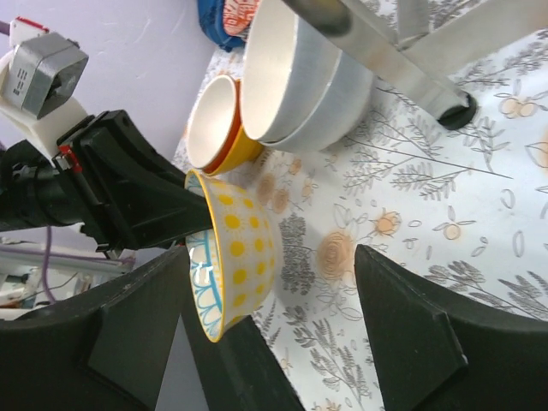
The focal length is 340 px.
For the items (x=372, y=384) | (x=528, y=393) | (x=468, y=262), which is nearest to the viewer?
(x=528, y=393)

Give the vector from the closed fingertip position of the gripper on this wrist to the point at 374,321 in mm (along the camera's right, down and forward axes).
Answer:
(38, 21, -28)

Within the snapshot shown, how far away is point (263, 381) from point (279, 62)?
288 mm

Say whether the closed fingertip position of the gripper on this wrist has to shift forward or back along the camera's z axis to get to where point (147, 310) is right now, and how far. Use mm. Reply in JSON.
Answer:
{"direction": "back", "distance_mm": 49}

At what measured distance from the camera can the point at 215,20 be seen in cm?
58.7

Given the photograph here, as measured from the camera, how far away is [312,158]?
32.8 centimetres

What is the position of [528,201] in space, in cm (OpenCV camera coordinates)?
(12.7, -0.4, 16.6)

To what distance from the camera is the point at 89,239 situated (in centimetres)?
81.2

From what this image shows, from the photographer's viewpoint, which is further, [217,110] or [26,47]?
[217,110]

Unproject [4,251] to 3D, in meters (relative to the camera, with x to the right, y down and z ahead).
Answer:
(-0.592, 0.092, 0.730)

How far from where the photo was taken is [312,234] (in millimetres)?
299

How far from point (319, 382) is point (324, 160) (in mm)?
185

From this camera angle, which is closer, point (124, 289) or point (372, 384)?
point (124, 289)

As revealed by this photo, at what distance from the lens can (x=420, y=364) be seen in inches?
3.25

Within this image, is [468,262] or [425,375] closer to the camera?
[425,375]

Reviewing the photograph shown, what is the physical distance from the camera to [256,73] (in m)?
0.303

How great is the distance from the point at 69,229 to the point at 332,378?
76.1cm

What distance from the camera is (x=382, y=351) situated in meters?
0.113

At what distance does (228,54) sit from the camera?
647mm

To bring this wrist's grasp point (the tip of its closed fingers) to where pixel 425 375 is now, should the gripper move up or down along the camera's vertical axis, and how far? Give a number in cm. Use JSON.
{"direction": "down", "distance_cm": 2.1}

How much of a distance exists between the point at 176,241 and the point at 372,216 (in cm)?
16.1

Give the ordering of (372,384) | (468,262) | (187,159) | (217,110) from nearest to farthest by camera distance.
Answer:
(468,262), (372,384), (217,110), (187,159)

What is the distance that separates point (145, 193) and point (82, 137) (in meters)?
0.055

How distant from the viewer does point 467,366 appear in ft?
0.205

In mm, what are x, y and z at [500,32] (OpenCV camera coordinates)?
(95, -74, 140)

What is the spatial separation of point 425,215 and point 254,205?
4.30 inches

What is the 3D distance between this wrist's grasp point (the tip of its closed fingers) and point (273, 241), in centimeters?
6.8
